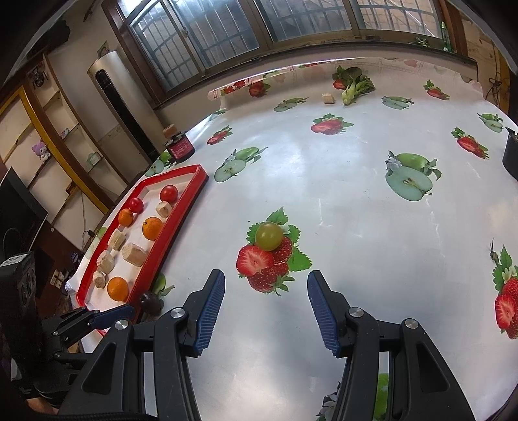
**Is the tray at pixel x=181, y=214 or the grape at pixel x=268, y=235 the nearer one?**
the grape

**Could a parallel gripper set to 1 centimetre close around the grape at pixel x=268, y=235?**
no

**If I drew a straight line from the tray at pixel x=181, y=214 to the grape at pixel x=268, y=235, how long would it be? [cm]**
~14.9 centimetres

